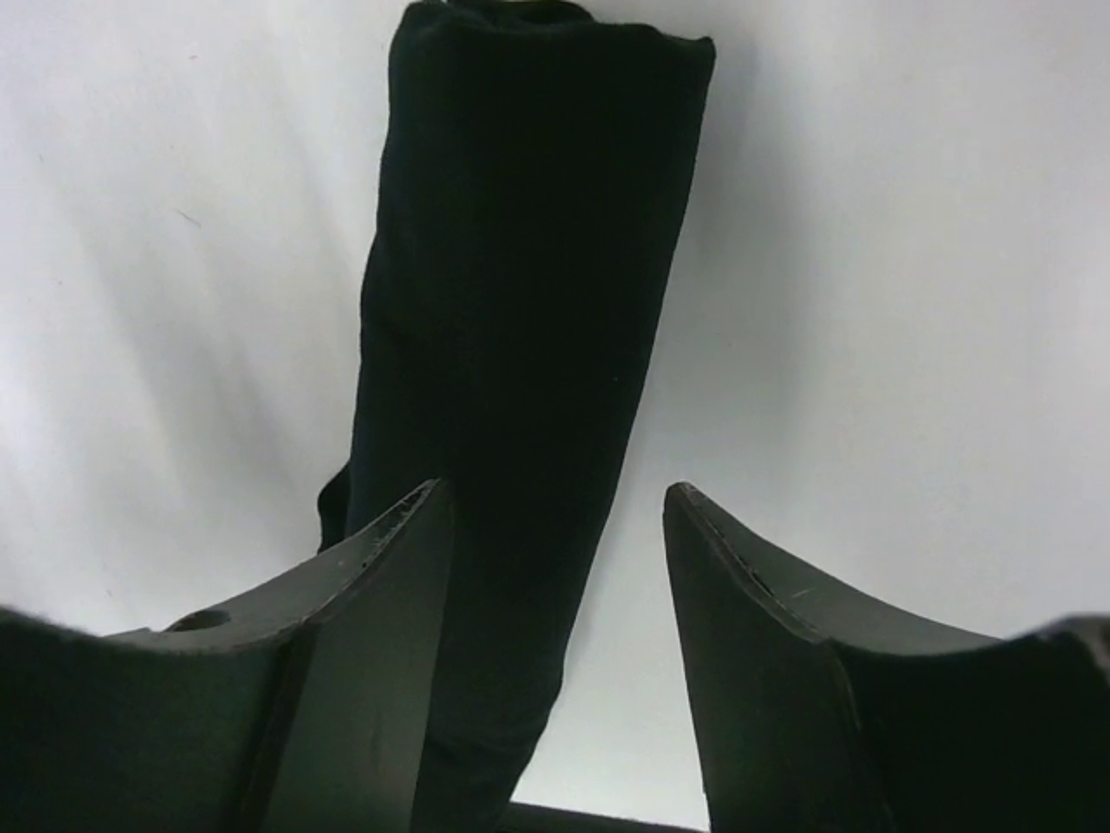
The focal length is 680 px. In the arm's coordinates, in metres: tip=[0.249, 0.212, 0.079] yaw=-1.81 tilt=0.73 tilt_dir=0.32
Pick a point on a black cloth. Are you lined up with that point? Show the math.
Black cloth: at (538, 160)
Going straight down, the gripper lands at: (654, 419)
Offset right in the picture ≈ -0.023 m
Offset up in the picture ≈ 0.073 m
Picture right, in the arm's axes = (cos(yaw), sin(yaw)) = (cos(-1.81), sin(-1.81)) = (-0.237, -0.972)
Picture up, in the arm's axes = (-sin(yaw), cos(yaw)) = (0.972, -0.237)
Move = offset right * picture right + offset up * picture up = -0.023 * (-0.237, -0.972) + 0.073 * (0.972, -0.237) = (0.076, 0.005) m
New position = tip + move = (0.249, 0.212) + (0.076, 0.005) = (0.325, 0.217) m
Distance to move = sqrt(0.076^2 + 0.005^2) = 0.076 m
Lined up (within 0.02 m)? 0.076 >= 0.02, so no
